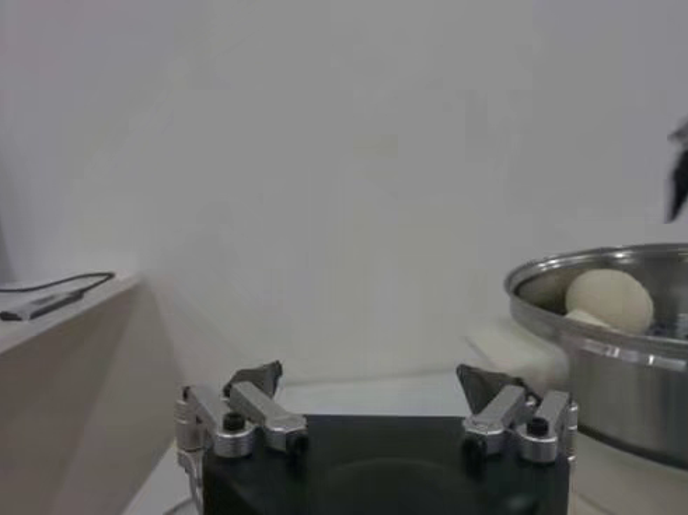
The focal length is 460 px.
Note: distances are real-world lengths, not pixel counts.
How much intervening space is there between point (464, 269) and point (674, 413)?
460 millimetres

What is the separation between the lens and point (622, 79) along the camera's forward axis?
2.056 feet

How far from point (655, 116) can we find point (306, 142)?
49.3 centimetres

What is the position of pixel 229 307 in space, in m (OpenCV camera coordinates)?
(-0.177, 0.077, 0.716)

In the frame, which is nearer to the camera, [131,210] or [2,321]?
[2,321]

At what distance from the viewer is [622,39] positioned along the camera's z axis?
620 millimetres

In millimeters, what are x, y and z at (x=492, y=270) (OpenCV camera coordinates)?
(222, 20, 682)

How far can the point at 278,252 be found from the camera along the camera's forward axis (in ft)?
2.282

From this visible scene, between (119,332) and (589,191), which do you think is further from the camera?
(119,332)

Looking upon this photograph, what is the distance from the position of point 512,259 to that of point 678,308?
0.847 feet

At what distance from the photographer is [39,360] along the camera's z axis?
0.747 metres

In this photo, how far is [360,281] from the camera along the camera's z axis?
2.286ft

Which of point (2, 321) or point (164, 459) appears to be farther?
point (164, 459)

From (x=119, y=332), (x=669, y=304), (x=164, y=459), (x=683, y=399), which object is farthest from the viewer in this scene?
(x=119, y=332)

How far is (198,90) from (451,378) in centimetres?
55.8

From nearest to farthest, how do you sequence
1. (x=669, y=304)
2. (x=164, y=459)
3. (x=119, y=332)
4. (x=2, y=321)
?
(x=669, y=304), (x=2, y=321), (x=164, y=459), (x=119, y=332)

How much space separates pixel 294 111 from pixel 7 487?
0.799 meters

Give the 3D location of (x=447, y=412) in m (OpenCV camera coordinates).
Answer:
(0.135, 0.202, 0.596)

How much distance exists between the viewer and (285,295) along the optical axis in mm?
707

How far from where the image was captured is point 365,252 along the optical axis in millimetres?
689

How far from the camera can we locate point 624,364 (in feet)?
0.797

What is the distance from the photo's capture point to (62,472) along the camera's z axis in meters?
0.785

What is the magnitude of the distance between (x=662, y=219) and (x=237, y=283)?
0.633 metres
